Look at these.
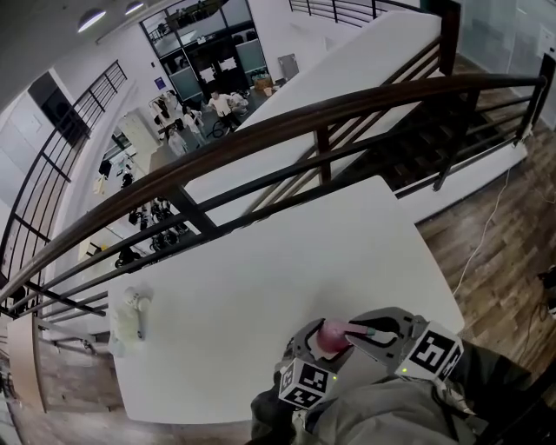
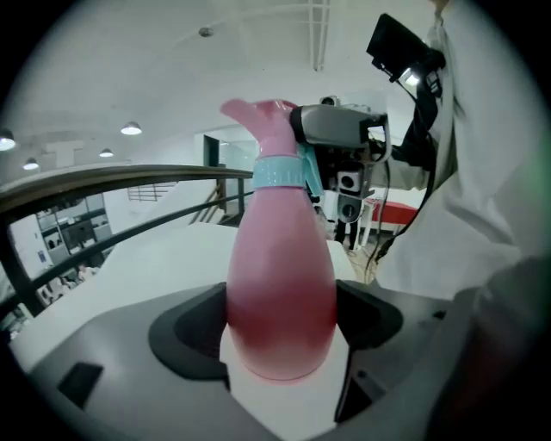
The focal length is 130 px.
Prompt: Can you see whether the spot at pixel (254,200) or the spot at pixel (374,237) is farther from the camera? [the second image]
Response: spot at pixel (374,237)

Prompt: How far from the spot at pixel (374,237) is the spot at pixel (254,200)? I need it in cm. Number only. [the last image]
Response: 271.8

